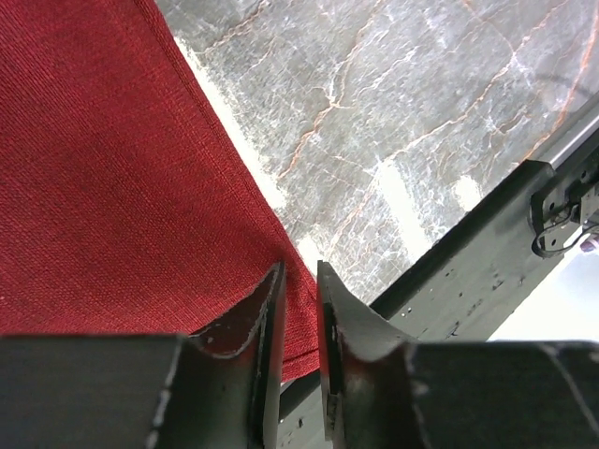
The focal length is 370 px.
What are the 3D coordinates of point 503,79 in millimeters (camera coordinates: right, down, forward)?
(114, -84, 208)

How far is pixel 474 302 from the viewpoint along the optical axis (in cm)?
27.8

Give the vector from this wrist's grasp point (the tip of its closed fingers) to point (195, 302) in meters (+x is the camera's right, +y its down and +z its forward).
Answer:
(-0.045, 0.014, 0.007)

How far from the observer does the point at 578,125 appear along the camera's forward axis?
0.884ft

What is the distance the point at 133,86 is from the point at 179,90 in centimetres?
1.4

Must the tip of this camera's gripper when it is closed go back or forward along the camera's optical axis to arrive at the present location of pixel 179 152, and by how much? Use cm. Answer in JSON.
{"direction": "back", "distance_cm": 2.0}

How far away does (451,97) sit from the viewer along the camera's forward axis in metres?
0.193

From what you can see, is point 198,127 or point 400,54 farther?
point 400,54

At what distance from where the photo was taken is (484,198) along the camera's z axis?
24.8 cm

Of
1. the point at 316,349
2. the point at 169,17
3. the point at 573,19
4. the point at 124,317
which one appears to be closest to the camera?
the point at 169,17

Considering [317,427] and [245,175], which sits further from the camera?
[317,427]

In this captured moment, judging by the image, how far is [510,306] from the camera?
1.016ft

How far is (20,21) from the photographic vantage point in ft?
0.320

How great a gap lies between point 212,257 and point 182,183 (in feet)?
0.112

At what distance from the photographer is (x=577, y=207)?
28.7 centimetres

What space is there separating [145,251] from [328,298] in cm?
7.3

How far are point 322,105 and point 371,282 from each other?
10.6cm

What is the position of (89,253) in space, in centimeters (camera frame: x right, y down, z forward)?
(-7.5, 1.0, 12.7)

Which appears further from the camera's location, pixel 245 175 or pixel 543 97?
pixel 543 97

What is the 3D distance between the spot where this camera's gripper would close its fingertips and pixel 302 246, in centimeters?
3.0

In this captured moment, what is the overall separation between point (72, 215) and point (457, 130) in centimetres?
18.9

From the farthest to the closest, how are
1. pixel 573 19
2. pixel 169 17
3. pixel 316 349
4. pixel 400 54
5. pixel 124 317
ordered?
pixel 573 19 → pixel 316 349 → pixel 400 54 → pixel 124 317 → pixel 169 17

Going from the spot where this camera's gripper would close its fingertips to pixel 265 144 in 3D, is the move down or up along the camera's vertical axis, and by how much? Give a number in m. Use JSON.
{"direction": "up", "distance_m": 0.052}

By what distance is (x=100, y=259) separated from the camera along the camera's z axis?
0.129 meters

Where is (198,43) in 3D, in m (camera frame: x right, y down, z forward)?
(-0.036, -0.062, 0.123)

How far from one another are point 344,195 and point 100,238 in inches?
4.19

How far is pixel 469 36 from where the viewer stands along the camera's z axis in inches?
7.23
